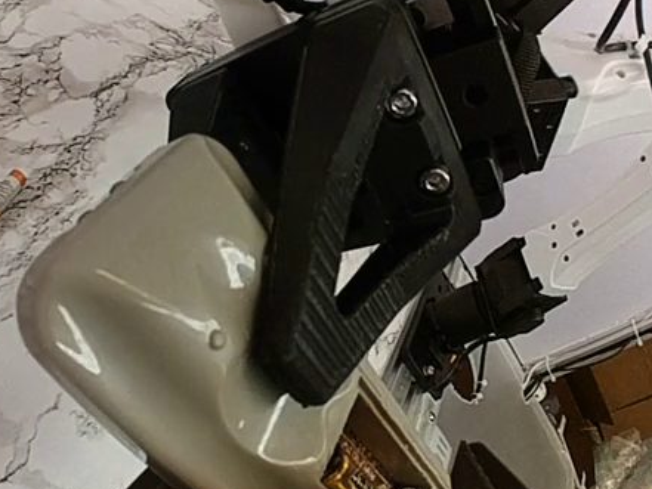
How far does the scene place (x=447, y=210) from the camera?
0.385 feet

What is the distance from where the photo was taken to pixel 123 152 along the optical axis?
0.303 m

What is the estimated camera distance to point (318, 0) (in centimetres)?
12.5

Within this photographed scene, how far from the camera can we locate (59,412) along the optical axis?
20.1cm

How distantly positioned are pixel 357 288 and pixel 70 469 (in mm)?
182

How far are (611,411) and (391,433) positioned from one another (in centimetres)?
238.9

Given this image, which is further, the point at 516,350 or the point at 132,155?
the point at 516,350

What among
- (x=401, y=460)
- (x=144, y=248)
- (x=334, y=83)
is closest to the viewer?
(x=144, y=248)

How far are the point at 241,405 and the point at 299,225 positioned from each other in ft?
0.097

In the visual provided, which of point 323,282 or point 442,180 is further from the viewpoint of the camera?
point 442,180

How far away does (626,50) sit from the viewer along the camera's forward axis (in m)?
0.234

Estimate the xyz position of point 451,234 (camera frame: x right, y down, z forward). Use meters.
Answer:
(0.030, -0.002, 0.117)

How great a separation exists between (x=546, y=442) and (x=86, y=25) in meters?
0.831

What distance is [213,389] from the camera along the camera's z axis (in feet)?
0.221

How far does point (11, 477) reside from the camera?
168 millimetres

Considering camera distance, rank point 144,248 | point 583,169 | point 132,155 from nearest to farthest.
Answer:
point 144,248
point 132,155
point 583,169

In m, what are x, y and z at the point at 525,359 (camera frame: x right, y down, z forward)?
(0.328, 0.193, 0.766)

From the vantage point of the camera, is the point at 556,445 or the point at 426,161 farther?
the point at 556,445

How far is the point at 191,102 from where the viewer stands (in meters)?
0.115

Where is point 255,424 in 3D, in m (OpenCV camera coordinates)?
(-0.011, 0.028, 0.073)

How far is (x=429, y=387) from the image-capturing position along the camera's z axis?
0.472 meters

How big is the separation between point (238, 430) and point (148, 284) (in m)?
0.026

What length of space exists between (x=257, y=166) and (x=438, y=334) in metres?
0.446
